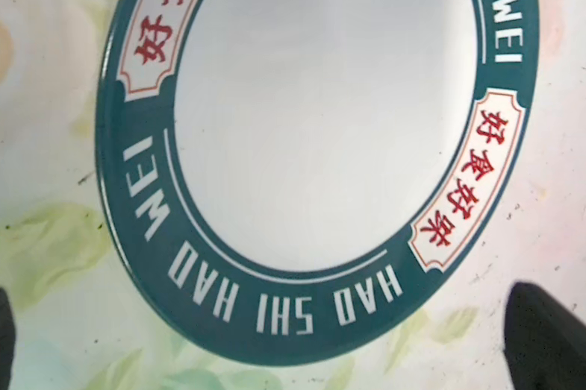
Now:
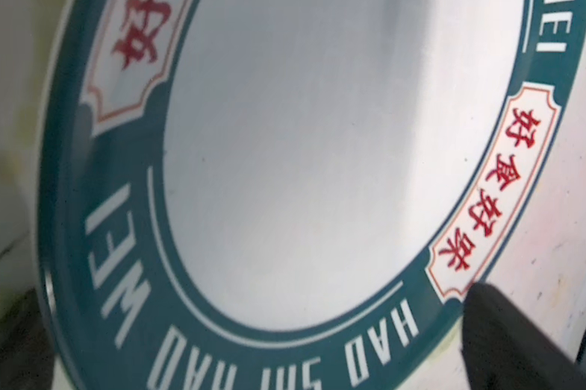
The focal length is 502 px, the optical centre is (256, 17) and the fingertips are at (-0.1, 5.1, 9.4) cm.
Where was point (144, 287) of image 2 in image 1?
[165, 208]
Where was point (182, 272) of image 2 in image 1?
[193, 206]
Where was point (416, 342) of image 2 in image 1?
[400, 300]
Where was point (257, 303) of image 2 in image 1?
[255, 243]
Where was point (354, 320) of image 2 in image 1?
[342, 274]
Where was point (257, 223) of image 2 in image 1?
[251, 182]
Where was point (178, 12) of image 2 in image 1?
[177, 31]
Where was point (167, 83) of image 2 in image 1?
[174, 76]
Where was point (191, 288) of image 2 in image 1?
[200, 219]
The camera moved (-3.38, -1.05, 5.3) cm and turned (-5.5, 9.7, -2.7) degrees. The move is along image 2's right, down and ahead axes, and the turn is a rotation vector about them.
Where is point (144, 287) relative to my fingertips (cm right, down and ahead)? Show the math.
Same point in image 1: (165, 208)
Lens distortion: small
With the camera's turn undone = (165, 208) rotated by (5.5, -9.7, 2.7) degrees = (70, 156)
Shift in y = 156 - 287 = -131 px
Pixels from centre = 156 - 17 = 139 px
Depth = (focal length · move down - pixels from centre · move ahead) / shift = (502 · (-1.05) - 139 · 5.3) / (-131) = (-527.1 - 736.7) / (-131) = -1263.8 / (-131) = 9.6 cm
Right of the camera ≈ -2.1 cm
Down from the camera ≈ 4.8 cm
From the fingertips = (right, down, depth) - fingertips = (-2.1, 4.8, 9.6) - (-0.1, 5.1, 9.4) = (-2.0, -0.3, 0.2) cm
Between the fingers? maybe
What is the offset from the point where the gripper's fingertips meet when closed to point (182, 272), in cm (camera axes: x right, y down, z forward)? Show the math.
Same point in image 1: (193, 206)
Lens distortion: small
With the camera's turn undone = (193, 206) rotated by (5.5, -9.7, 2.7) degrees = (99, 153)
Shift in y = 153 - 272 = -119 px
Pixels from centre = 153 - 17 = 136 px
Depth = (focal length · move down - pixels from centre · move ahead) / shift = (502 · (-1.05) - 136 · 5.3) / (-119) = (-527.1 - 720.8) / (-119) = -1247.9 / (-119) = 10.5 cm
Right of the camera ≈ -1.5 cm
Down from the camera ≈ 5.0 cm
From the fingertips = (right, down, depth) - fingertips = (-1.5, 5.0, 10.5) - (-0.1, 5.1, 9.4) = (-1.4, -0.1, 1.1) cm
Between the fingers? maybe
